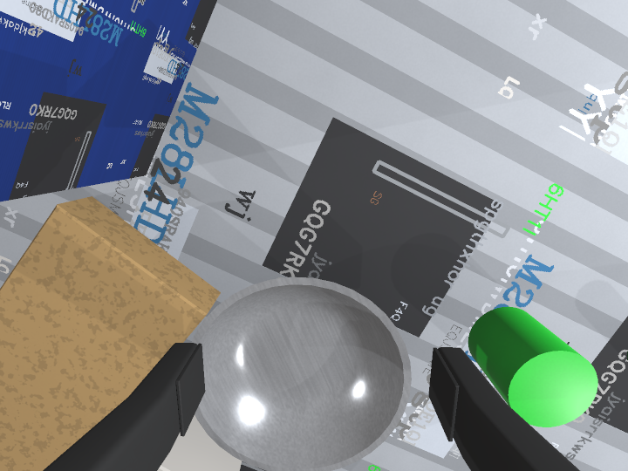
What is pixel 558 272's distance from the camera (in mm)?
161

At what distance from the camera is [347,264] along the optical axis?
0.525 ft

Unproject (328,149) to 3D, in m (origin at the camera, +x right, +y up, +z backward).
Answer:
(0.006, 0.035, -0.148)

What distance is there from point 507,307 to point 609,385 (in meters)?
0.068

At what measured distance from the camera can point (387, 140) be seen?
0.483 ft

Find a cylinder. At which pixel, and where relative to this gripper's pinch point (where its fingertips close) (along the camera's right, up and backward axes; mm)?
[532, 367], offset (78, 3, 6)

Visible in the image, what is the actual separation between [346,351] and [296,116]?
10.5cm

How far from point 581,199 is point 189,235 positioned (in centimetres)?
16.7

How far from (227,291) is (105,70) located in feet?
0.324

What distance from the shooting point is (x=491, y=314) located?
0.533ft

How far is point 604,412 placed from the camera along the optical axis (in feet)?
0.584

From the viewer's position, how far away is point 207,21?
13.5 centimetres

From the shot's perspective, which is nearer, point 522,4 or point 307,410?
point 522,4

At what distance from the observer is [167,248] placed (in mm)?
158

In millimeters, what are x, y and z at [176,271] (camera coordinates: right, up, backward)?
(-57, -15, -151)

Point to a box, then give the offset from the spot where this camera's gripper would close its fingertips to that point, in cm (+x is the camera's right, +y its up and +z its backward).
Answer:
(85, 327), offset (-9.1, 1.4, -0.6)

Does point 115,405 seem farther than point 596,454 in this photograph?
No

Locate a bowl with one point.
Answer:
(301, 375)

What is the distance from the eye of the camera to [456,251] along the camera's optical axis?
15.8 cm
